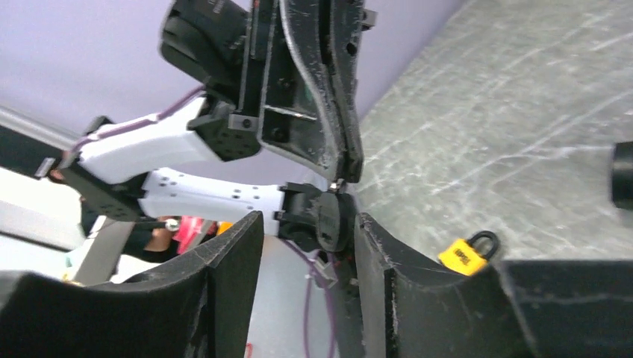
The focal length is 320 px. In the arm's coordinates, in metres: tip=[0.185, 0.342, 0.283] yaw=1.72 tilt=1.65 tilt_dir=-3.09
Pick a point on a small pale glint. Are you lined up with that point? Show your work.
Small pale glint: pixel (336, 182)
Spot straight below the gripper: (569, 351)
Offset right in the image ≈ 0.016 m, after correcting for the viewing angle (in raw pixels, the point is left of the landing spot)
Offset up in the image ≈ 0.012 m
Image right, in the arm's axes = (cos(yaw), sin(yaw)) = (cos(1.72), sin(1.72)) = (-0.149, 0.989)
Image up, in the arm's axes = (-sin(yaw), cos(yaw)) = (-0.989, -0.149)
Move = offset right × image right + offset up × image up = 0.016 × (-0.149, 0.989) + 0.012 × (-0.989, -0.149) = (-0.014, 0.014) m
Target = tip + move = (0.185, 0.342) + (-0.014, 0.014) = (0.171, 0.356) m
Distance to move = √((-0.014)² + 0.014²) = 0.01980 m
Lined up (within 0.02 m)? 0.01980 < 0.02, so yes
